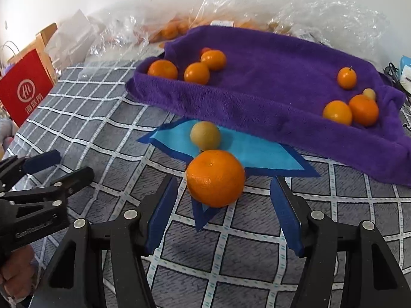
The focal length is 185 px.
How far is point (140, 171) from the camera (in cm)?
15.0
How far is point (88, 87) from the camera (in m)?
0.255
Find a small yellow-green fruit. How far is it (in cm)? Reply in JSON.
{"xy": [205, 135], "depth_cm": 15.6}
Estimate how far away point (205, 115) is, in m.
0.185
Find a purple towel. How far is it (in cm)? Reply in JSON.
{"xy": [265, 82], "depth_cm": 23.2}
